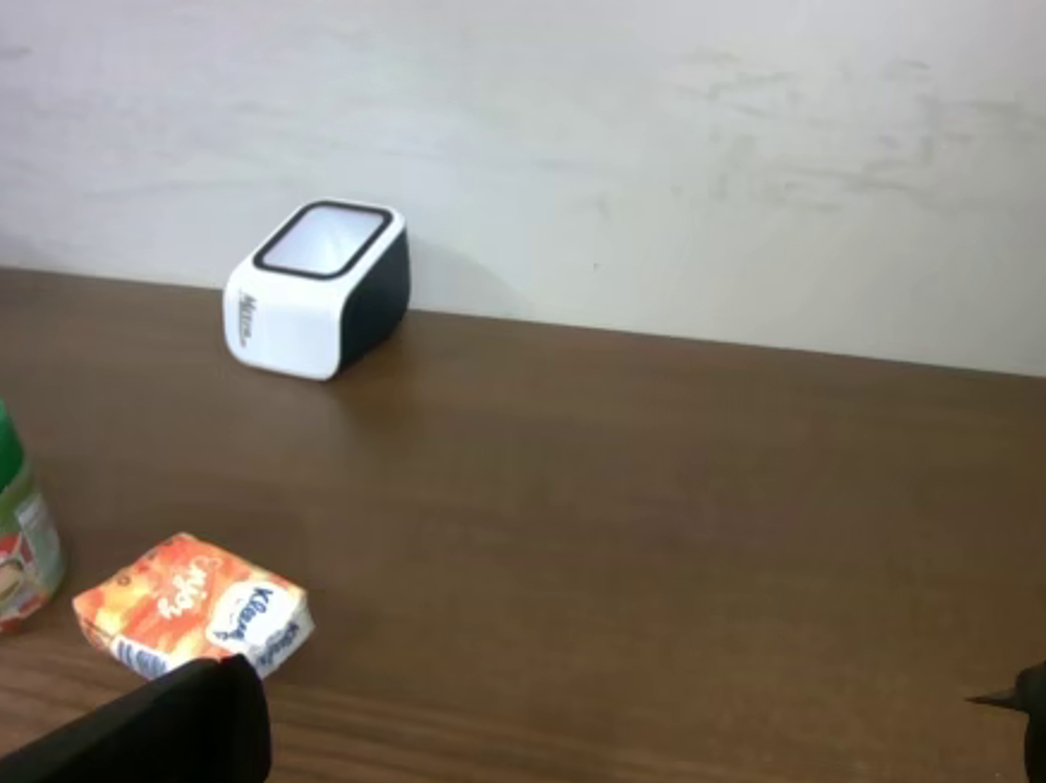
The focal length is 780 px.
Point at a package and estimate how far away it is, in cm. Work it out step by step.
Pixel: (192, 604)
Endpoints: (75, 605), (305, 605)
Apparent span = 305 - 75 = 230 px
Physical span ≈ 8.8 cm
Distance = focal length * physical span / apparent span = 780 * 8.8 / 230 = 29.8 cm
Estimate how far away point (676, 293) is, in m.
0.610
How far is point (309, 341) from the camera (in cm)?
50.7
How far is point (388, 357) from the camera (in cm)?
55.9
